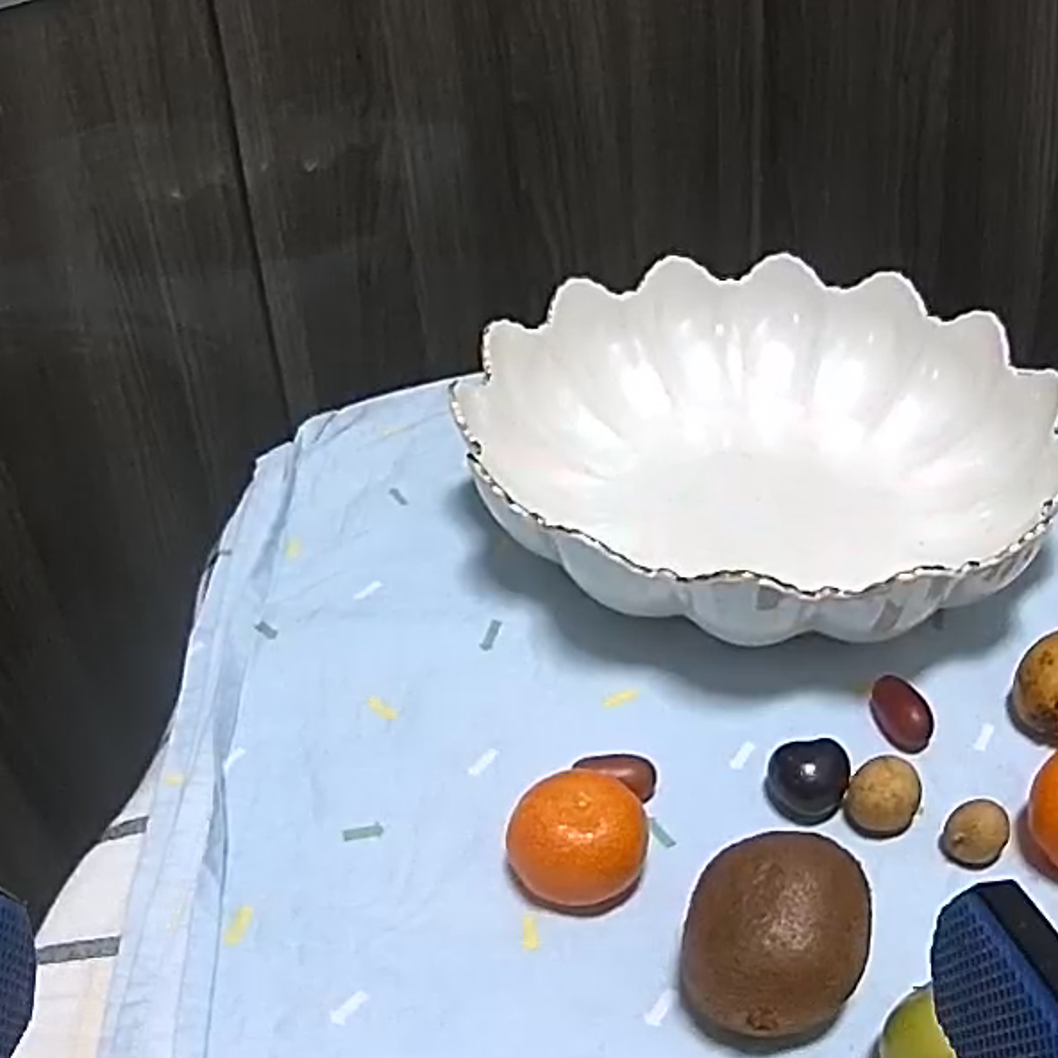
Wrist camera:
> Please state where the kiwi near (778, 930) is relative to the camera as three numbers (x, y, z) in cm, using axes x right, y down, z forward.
[8.1, 9.7, 28.3]
